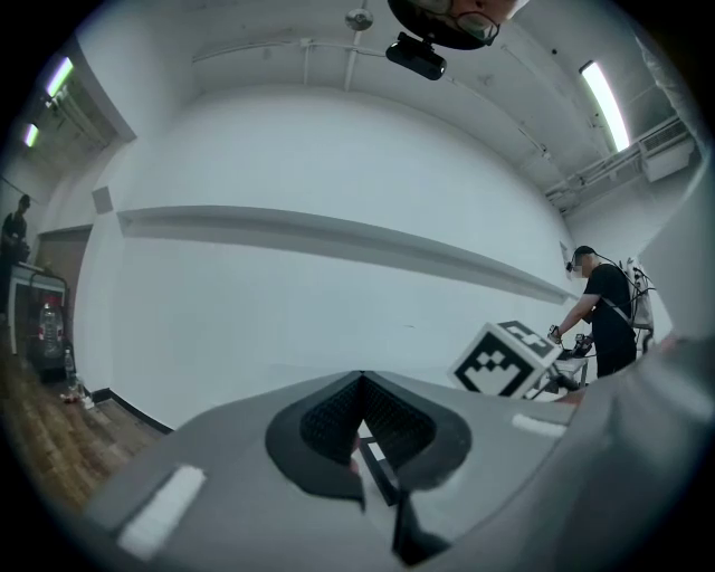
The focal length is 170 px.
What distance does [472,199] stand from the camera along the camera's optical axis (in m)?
1.039

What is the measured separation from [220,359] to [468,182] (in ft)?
6.558

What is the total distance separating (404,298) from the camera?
944mm

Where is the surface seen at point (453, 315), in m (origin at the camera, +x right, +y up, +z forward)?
(0.605, -0.196, 1.003)

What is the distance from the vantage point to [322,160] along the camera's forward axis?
0.808 m

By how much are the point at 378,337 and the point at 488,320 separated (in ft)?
2.934

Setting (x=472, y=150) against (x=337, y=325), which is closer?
(x=337, y=325)

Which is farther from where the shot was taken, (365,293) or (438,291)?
(438,291)

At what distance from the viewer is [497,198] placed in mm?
1151

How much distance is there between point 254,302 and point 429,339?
0.989m

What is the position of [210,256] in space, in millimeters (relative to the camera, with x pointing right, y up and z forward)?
(-808, 158, 732)

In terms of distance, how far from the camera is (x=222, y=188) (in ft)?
2.158

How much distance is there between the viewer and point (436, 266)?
1.027 m

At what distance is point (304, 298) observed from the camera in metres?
0.820

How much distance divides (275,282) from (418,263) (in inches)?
32.29

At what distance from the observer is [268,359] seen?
72.7 cm

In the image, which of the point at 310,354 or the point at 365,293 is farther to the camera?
the point at 365,293
